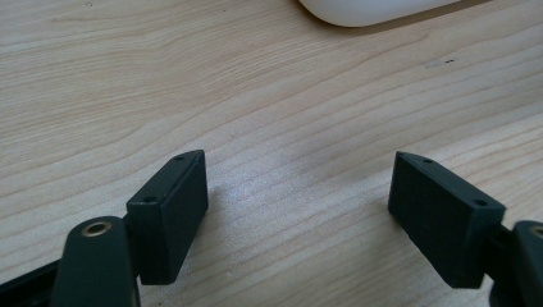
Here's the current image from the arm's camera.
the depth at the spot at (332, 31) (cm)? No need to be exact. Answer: I'd estimate 15 cm.
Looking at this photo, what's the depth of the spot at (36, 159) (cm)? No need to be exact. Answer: 12 cm or so.
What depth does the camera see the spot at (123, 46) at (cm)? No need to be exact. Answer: Somewhere near 15 cm.
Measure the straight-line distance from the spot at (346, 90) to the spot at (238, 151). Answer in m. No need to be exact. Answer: Approximately 0.06 m.
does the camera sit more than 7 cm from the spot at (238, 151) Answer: yep
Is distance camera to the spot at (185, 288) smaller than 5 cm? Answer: nope
